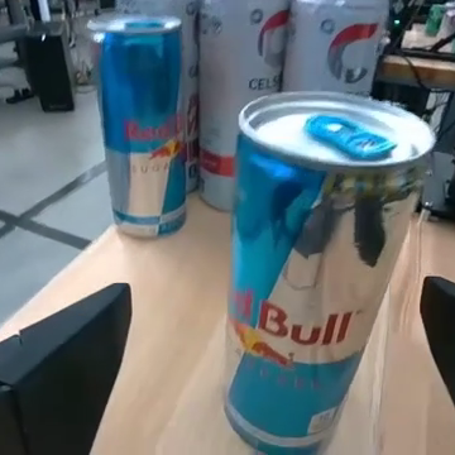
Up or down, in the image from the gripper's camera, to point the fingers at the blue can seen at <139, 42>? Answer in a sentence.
From the wrist cam's viewpoint, getting the tool on the blue can seen at <139, 42> means going up.
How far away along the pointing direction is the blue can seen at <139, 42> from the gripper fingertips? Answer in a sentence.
Projected onto the approach axis, the distance from the fingertips to the blue can seen at <139, 42> comes to 0.139 m.
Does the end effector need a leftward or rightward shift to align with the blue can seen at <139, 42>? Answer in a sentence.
Compared with the jaws, the blue can seen at <139, 42> is off to the left.
